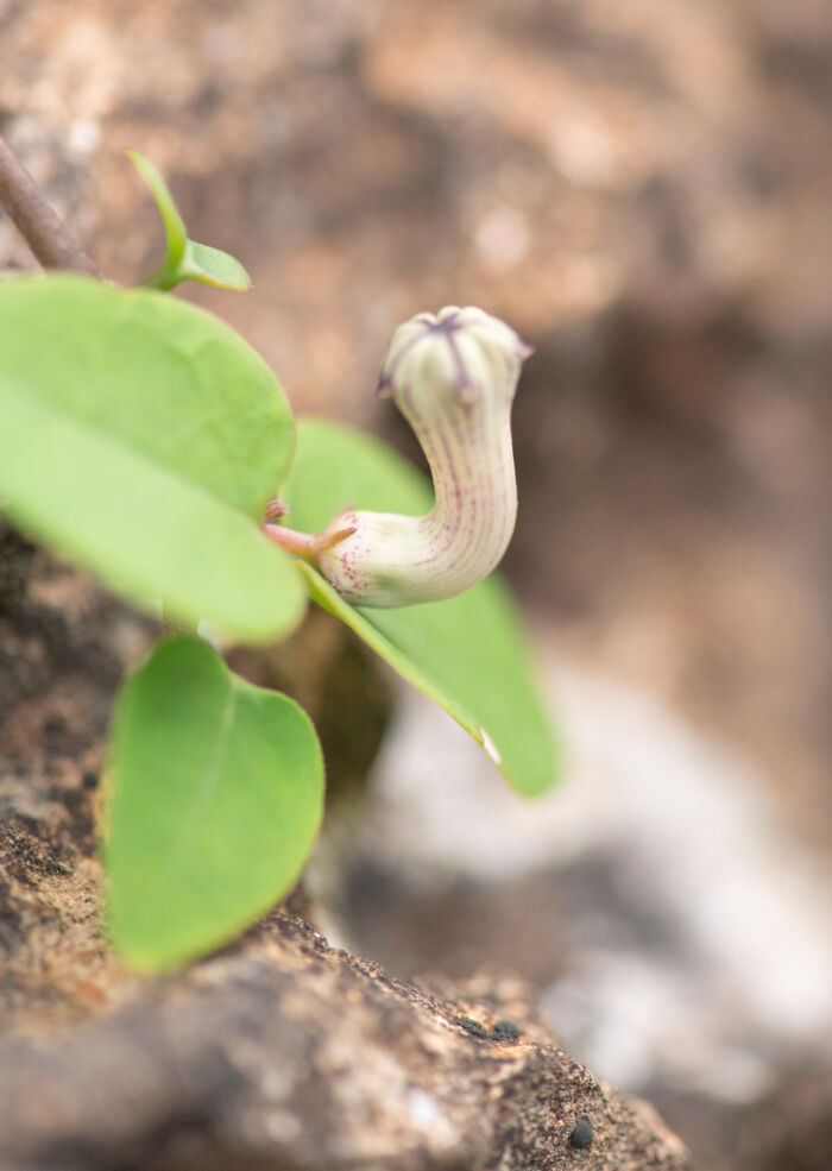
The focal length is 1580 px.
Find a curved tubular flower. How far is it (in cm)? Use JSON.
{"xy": [461, 463], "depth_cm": 8.2}
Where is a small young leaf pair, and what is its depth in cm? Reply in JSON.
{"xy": [183, 247], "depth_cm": 8.4}
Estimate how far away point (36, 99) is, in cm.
12.2
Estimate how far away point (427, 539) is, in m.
0.086
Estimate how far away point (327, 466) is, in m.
0.103
